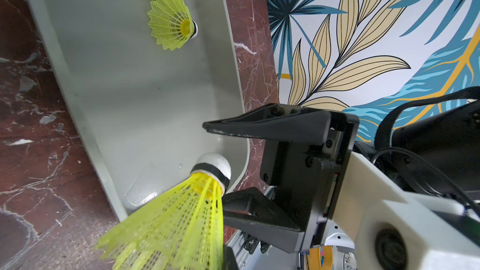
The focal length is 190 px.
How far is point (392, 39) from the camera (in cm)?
50.0
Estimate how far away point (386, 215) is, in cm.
9.0
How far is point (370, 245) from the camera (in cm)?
9.7
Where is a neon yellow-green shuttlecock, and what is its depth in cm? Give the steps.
Pixel: (172, 26)
Edge pixels: (151, 29), (189, 11)
Span in the image = √((189 - 151)² + (29 - 11)²) = 42 px
True span ≈ 6.0 cm
Depth = focal length × true span / span in the image = 190 × 6.0 / 42 = 27.1 cm
